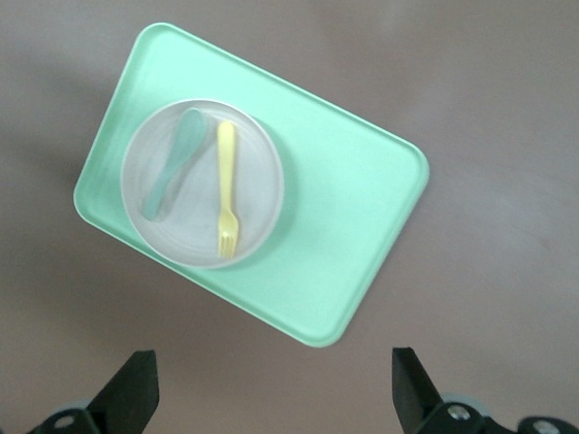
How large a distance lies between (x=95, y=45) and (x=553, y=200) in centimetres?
57.4

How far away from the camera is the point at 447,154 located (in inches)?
17.39

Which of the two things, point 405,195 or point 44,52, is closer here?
point 405,195

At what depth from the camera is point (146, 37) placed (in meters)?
0.483

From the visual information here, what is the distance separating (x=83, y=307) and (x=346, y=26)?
1.600ft

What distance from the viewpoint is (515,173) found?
16.96 inches

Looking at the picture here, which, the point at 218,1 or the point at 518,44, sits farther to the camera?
the point at 218,1

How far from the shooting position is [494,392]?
45.7 centimetres

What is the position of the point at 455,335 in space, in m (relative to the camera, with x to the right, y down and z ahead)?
(0.193, 0.138, 0.459)

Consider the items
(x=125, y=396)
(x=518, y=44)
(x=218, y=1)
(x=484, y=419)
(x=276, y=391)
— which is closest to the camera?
(x=484, y=419)

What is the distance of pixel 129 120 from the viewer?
501 millimetres

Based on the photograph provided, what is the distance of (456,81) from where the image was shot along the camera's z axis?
1.419 feet

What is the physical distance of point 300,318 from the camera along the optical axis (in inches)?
19.16

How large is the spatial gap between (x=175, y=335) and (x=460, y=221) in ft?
1.241

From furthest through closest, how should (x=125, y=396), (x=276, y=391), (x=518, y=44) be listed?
(x=276, y=391)
(x=518, y=44)
(x=125, y=396)

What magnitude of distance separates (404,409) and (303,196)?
0.352 meters

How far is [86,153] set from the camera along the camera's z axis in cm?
51.7

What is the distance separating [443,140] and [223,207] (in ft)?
0.871

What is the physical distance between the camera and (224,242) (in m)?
0.486

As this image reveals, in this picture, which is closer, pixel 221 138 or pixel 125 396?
pixel 125 396

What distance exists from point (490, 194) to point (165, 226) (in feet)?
1.267

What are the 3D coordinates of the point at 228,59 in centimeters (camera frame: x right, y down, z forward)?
(-7.2, -18.8, 47.2)

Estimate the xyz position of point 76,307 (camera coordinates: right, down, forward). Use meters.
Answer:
(-0.284, 0.121, 0.541)
